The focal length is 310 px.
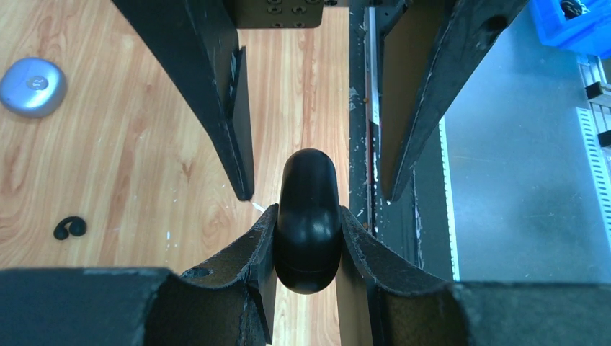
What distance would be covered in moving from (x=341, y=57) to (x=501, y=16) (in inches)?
16.28

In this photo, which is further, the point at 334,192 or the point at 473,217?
the point at 473,217

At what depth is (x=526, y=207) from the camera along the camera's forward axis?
1.663 ft

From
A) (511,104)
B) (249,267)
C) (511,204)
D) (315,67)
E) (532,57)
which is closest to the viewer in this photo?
(249,267)

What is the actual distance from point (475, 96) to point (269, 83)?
363 mm

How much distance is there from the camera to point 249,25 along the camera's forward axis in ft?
0.435

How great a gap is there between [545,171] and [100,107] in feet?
2.247

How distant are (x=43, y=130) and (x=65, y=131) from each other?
19 millimetres

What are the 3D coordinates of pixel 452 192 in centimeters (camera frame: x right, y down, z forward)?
(21.3, 2.4, 46.7)

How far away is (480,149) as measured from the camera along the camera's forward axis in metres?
0.510

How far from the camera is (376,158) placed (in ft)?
1.460

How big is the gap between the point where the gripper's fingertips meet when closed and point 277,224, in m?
0.037

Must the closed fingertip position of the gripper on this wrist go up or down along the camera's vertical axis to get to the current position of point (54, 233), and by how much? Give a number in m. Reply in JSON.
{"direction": "down", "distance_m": 0.037}

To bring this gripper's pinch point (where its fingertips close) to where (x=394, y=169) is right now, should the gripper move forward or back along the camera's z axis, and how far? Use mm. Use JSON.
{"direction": "back", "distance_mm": 21}

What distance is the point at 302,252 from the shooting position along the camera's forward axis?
102 millimetres

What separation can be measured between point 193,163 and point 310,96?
0.182m

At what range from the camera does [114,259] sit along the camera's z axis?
311mm

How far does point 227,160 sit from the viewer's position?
0.119 m

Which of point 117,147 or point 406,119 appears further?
point 117,147

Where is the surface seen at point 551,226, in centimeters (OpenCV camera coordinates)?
(40.0, 8.4, 51.3)

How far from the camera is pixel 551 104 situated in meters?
0.603

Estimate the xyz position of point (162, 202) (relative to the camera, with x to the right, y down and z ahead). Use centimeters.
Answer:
(-16.3, 2.9, 34.0)

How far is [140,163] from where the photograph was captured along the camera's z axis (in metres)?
0.343

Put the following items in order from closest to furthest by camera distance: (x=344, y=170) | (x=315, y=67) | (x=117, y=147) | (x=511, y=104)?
(x=117, y=147)
(x=344, y=170)
(x=315, y=67)
(x=511, y=104)

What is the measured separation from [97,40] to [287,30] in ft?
0.791

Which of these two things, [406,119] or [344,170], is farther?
[344,170]

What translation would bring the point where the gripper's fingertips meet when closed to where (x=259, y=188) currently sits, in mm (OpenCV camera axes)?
(-61, -2, 228)
